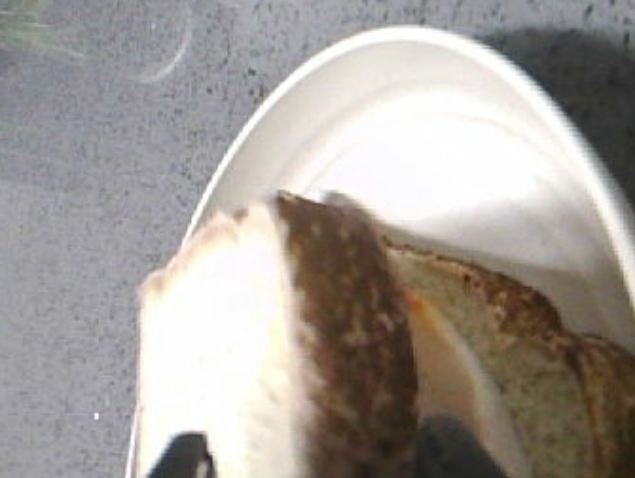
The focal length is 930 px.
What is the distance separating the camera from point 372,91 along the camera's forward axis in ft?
0.725

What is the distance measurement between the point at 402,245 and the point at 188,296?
84 mm

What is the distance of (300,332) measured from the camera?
11.6cm

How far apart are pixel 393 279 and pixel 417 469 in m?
0.028

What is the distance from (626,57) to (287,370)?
0.345 feet

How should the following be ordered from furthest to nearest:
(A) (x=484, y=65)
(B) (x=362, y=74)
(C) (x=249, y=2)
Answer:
1. (C) (x=249, y=2)
2. (B) (x=362, y=74)
3. (A) (x=484, y=65)

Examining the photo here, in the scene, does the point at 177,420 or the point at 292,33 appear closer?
the point at 177,420

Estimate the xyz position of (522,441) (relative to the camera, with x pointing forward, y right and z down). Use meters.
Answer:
(0.155, 0.034, 0.033)

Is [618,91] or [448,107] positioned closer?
[618,91]

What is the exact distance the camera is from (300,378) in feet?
0.375

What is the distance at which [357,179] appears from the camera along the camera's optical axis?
9.39 inches

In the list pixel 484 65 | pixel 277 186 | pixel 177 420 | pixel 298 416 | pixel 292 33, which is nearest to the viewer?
pixel 298 416

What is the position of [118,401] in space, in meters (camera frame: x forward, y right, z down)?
(0.382, -0.082, 0.067)

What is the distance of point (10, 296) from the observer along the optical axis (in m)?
0.575

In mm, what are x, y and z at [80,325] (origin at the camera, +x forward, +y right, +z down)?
(444, -113, 41)

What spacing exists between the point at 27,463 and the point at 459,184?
1.137ft

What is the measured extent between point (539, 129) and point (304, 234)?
0.068 m

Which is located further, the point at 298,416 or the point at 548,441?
the point at 548,441

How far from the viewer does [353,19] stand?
27.5 centimetres

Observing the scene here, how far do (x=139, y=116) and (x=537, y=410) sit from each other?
309mm

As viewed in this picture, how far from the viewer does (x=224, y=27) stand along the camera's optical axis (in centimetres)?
36.0

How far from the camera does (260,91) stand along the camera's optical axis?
32.0cm

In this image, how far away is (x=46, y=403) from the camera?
0.470 m
